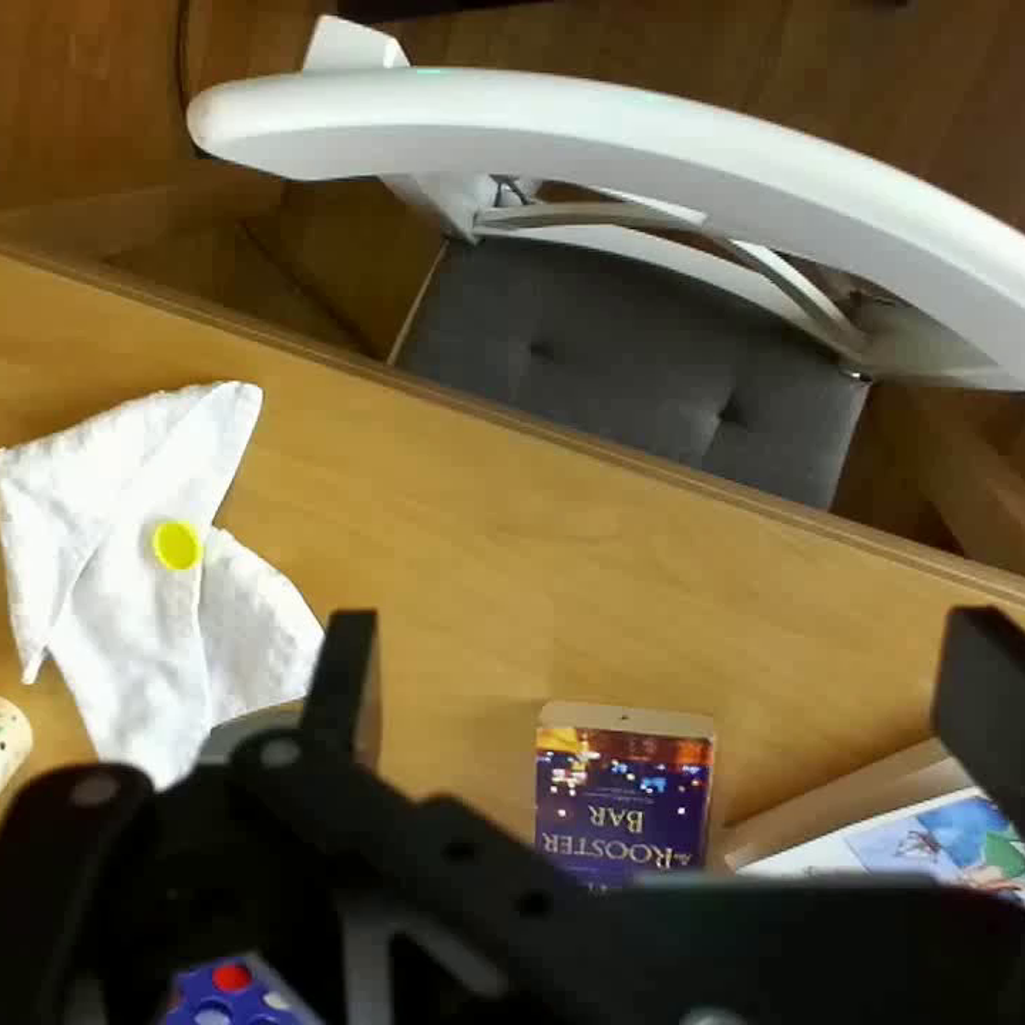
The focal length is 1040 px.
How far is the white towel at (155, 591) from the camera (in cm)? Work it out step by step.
True size ≈ 16.6 cm
Opposite edges: (13, 627), (266, 563)
Apparent size = √((266 - 13)² + (627 - 563)²) = 261 px
Depth = focal length · true size / apparent size = 1040 · 16.6 / 261 = 66.1 cm
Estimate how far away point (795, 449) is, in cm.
83.0
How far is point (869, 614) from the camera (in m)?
0.595
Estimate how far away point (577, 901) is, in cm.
8.6
